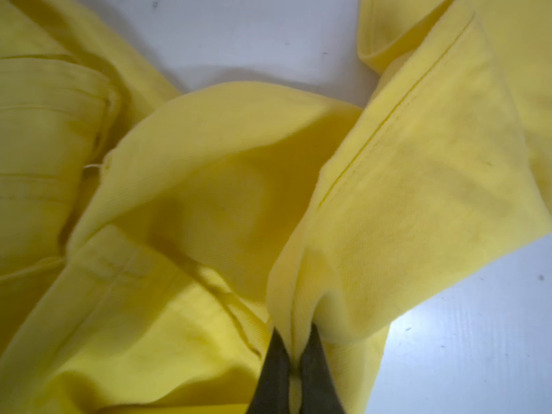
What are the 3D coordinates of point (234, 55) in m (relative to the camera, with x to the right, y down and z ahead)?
(-0.029, -0.101, 0.167)

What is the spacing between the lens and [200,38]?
0.169 m

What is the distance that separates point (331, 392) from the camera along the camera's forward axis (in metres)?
0.063

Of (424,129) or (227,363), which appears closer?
(424,129)

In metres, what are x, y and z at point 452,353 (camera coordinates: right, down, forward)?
(0.139, 0.108, 0.170)

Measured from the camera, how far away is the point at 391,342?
0.172 meters

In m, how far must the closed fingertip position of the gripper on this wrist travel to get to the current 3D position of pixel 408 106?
0.112

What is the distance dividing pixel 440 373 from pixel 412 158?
0.545 ft

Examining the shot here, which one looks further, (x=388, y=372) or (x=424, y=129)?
(x=388, y=372)

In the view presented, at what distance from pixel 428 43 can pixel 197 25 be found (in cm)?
15.1

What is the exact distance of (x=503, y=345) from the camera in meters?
0.166

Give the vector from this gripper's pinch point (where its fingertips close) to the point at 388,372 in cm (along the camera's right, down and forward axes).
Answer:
(8.0, 7.1, 7.8)

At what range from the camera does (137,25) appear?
170mm

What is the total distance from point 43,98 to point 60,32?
53 mm

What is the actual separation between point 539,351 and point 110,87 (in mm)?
361

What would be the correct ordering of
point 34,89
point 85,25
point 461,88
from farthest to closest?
point 85,25, point 34,89, point 461,88

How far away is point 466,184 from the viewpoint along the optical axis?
0.127 m

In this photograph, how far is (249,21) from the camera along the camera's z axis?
6.54 inches

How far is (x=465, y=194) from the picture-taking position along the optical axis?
0.129 m

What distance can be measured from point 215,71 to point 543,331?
310mm

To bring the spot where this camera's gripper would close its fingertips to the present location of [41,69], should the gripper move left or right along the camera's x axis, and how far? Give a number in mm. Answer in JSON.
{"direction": "left", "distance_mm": 136}

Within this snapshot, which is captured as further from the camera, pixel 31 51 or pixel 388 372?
pixel 388 372

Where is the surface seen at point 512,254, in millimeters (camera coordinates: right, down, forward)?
(179, 33, 160)

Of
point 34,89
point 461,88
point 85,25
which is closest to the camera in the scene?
point 461,88

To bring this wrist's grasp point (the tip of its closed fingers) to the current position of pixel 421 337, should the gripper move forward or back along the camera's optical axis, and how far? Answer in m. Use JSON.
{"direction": "forward", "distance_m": 0.076}

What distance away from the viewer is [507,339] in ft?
0.543

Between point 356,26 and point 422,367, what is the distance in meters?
0.245
